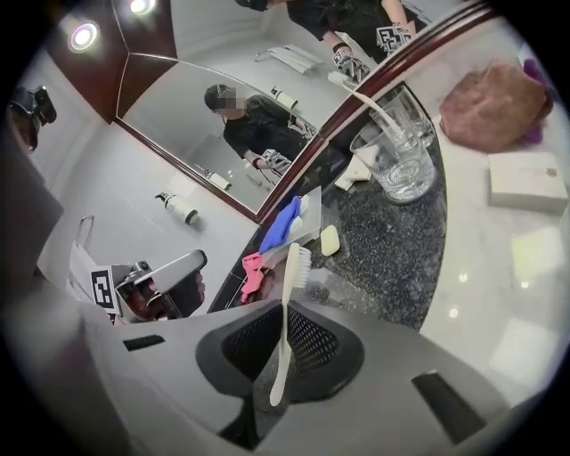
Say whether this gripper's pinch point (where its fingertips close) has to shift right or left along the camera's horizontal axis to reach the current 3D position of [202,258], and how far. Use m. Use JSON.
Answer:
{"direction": "left", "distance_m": 0.111}

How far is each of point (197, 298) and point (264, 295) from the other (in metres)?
0.20

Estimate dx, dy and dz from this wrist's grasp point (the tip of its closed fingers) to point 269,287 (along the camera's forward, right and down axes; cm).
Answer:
(23.7, -3.8, 9.9)

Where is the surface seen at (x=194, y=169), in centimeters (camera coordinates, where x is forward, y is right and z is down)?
(44.6, -36.4, -24.3)

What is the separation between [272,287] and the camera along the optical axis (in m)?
0.33

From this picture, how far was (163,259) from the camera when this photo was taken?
406mm

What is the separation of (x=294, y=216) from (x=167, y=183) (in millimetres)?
533

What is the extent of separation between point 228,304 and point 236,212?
0.38 meters

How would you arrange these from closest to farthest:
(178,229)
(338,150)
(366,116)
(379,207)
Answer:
(379,207) < (366,116) < (338,150) < (178,229)

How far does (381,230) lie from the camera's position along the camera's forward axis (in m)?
0.15

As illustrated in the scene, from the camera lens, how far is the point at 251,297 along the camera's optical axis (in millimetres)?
398

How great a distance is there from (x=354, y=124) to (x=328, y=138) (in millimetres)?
83

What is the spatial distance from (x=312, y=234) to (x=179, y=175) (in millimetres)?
569

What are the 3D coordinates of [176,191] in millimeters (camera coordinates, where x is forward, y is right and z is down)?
(435, -434, -158)

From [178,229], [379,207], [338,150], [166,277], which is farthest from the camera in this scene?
[178,229]

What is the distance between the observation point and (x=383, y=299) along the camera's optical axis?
10.4cm

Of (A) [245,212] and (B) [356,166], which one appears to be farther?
(A) [245,212]

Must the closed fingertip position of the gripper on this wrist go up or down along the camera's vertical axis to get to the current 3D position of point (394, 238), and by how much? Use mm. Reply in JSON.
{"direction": "up", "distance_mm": 44}

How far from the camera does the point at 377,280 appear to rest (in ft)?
0.40

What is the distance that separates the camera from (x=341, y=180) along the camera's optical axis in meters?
0.31

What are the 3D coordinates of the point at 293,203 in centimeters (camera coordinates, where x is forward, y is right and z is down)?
(35.1, 2.0, -7.3)

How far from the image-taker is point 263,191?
1.67 metres

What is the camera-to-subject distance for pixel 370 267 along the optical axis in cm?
13.8

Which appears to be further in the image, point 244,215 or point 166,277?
point 244,215

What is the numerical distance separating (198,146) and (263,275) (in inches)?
72.73

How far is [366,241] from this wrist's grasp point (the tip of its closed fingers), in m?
0.14

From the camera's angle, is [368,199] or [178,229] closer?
[368,199]
